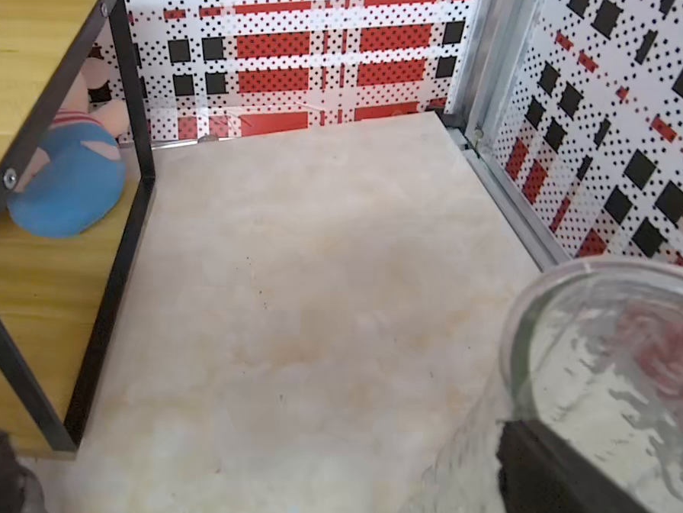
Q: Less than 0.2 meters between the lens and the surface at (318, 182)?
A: No.
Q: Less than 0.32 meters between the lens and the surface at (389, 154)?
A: No.
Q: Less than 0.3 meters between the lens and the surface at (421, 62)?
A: No.
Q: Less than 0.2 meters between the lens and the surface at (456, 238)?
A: No.
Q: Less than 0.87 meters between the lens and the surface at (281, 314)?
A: Yes.
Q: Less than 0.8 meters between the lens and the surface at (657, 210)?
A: Yes.
